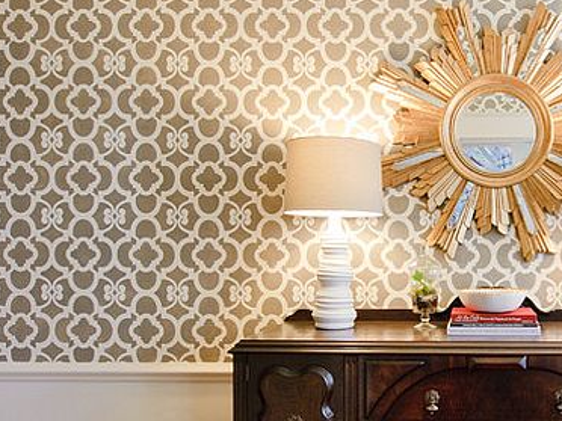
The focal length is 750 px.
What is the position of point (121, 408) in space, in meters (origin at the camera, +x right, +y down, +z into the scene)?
(-0.64, 0.84, 3.39)

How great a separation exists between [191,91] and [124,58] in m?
0.31

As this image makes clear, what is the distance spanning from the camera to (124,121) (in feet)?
11.2

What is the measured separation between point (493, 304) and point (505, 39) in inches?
44.1

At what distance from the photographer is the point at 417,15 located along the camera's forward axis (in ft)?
10.3

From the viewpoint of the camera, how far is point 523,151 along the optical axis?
298 centimetres

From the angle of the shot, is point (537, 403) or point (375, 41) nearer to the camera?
point (537, 403)

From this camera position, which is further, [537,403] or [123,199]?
[123,199]

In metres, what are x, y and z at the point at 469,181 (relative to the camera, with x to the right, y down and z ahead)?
(0.78, -0.12, 3.04)

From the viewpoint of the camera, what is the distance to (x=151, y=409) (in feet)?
11.0

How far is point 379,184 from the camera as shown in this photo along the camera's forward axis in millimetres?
2866

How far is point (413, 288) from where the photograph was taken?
3.01 meters

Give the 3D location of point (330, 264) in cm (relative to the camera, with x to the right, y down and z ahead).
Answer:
(19, 20, 278)

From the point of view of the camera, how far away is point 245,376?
8.50 feet

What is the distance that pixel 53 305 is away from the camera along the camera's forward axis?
3472 mm

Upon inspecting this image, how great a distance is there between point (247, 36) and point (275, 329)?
1.26 m

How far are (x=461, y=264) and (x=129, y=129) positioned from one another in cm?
151

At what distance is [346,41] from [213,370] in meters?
1.49

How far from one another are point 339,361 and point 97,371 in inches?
50.9

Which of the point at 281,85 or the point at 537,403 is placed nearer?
the point at 537,403

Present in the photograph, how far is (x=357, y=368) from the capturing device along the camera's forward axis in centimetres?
252
